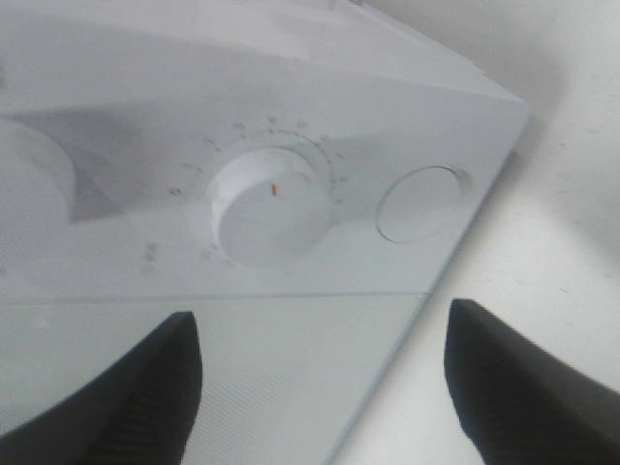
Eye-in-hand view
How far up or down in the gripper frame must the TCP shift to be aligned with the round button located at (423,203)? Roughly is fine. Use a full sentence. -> In the end effector frame, the vertical misalignment between the approach axis and the round button located at (423,203) is 1 centimetre up.
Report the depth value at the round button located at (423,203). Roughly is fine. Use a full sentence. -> In this image, the depth of the round button located at (423,203) is roughly 19 centimetres.
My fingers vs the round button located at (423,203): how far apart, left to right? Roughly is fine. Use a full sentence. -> In the left-right direction, the round button located at (423,203) is displaced from the claw by 4 centimetres to the right.
